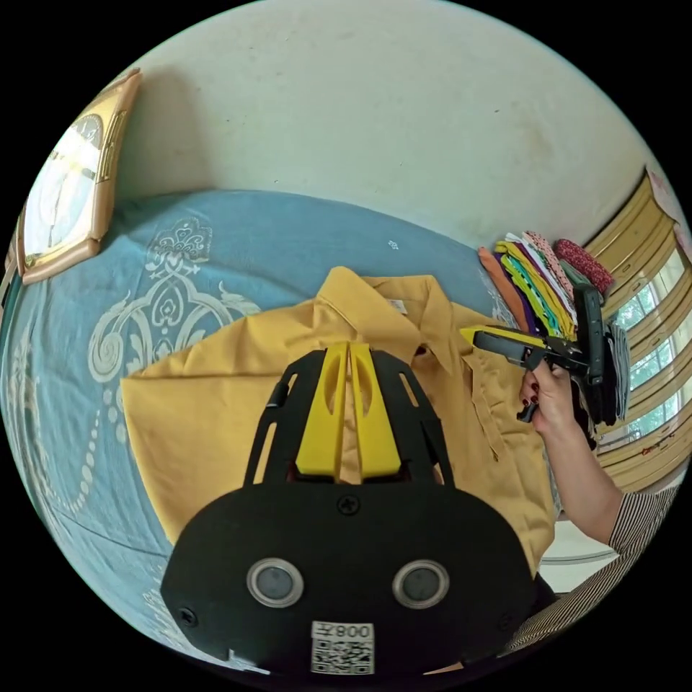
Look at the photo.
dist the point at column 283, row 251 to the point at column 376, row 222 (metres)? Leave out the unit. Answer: 0.339
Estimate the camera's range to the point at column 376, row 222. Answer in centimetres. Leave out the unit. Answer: 53.5
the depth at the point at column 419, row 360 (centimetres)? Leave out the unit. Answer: 35.8
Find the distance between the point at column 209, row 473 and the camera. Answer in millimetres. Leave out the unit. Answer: 176
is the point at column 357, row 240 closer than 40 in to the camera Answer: Yes
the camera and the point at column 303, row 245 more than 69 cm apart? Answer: No
